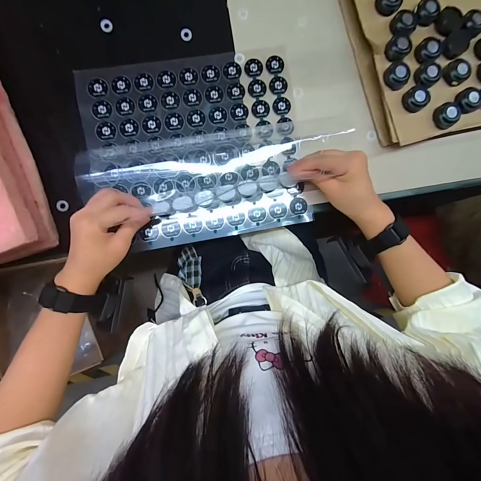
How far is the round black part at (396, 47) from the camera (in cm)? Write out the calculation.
Edges: (384, 48), (411, 48)
Physical size ≈ 3.4 cm
Size in the image = 411 - 384 = 27 px
Focal length ≈ 230 px
Distance from the camera = focal length · physical size / size in the image = 230 · 3.4 / 27 = 29.0 cm
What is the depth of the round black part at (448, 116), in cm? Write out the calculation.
Edges: (434, 123), (459, 107)
Physical size ≈ 3.9 cm
Size in the image = √((459 - 434)² + (123 - 107)²) = 30 px
Distance from the camera = focal length · physical size / size in the image = 230 · 3.9 / 30 = 29.9 cm
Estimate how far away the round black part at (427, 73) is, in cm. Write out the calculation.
Edges: (413, 75), (441, 75)
Physical size ≈ 3.6 cm
Size in the image = 441 - 413 = 28 px
Distance from the camera = focal length · physical size / size in the image = 230 · 3.6 / 28 = 29.6 cm
